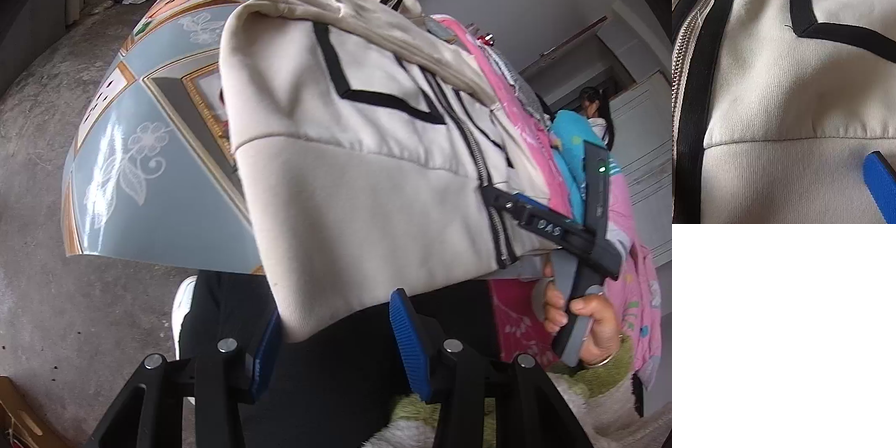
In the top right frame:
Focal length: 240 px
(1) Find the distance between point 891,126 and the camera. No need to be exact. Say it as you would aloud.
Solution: One hundred seventeen millimetres
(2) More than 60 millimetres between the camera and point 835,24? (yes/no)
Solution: Yes
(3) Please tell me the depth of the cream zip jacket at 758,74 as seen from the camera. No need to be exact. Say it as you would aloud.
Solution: One hundred fourteen millimetres
